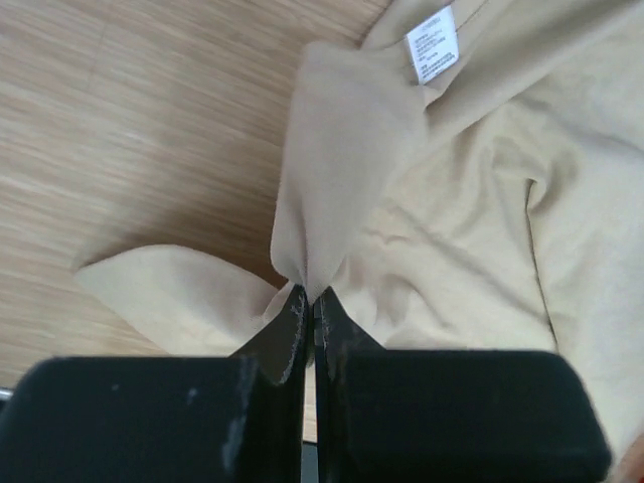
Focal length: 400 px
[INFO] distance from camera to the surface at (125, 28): 207 mm
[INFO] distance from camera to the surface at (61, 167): 232 mm
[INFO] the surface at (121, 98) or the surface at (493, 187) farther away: the surface at (493, 187)
